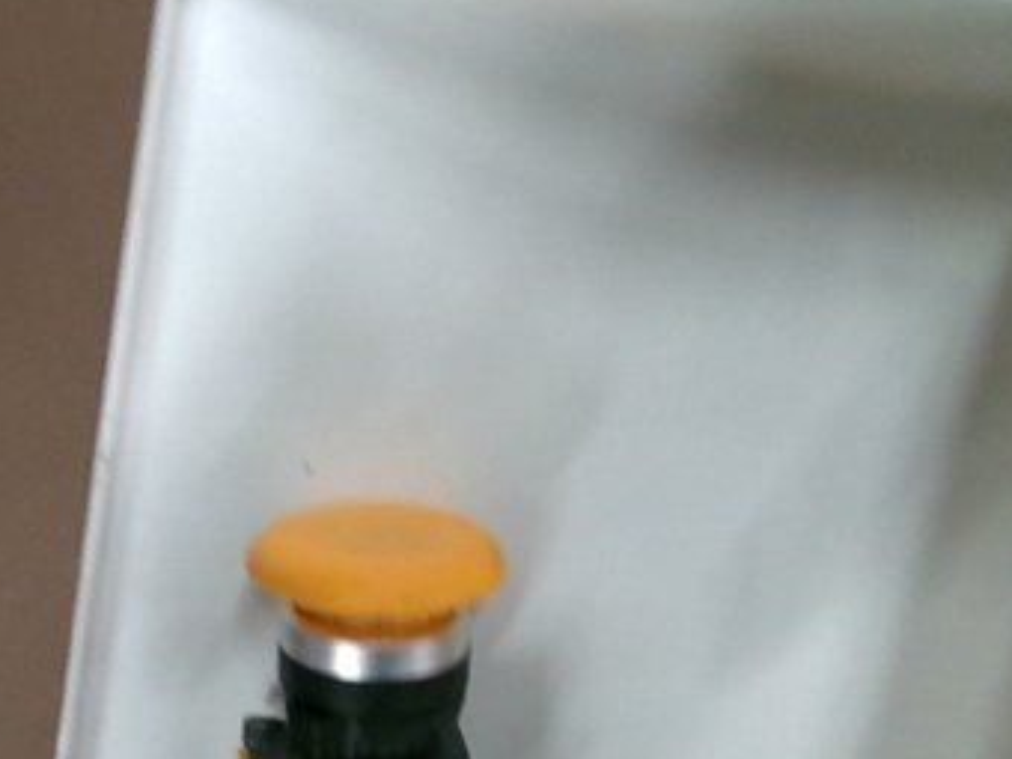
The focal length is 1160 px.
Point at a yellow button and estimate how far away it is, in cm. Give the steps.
Location: (370, 567)
Endpoints: (248, 571), (501, 571)
Span in pixels = 501 - 248 = 253 px
Real span ≈ 4.2 cm
Depth = focal length × real span / span in pixels = 1160 × 4.2 / 253 = 19.3 cm
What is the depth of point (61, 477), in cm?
41.0
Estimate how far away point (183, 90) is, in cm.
17.9
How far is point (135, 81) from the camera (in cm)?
38.1
